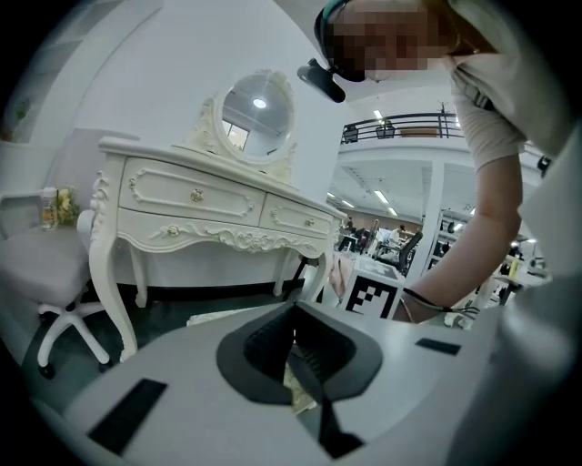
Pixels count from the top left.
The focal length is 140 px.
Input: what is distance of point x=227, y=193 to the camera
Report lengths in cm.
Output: approximately 35.6 cm
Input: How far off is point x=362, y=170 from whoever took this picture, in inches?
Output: approximately 118.6 in
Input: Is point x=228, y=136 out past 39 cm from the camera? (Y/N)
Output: Y
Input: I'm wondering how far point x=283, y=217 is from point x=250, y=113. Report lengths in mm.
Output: approximately 704 mm
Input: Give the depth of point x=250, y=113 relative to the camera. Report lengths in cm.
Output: approximately 64.7 cm
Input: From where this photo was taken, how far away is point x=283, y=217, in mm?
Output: approximately 490 mm
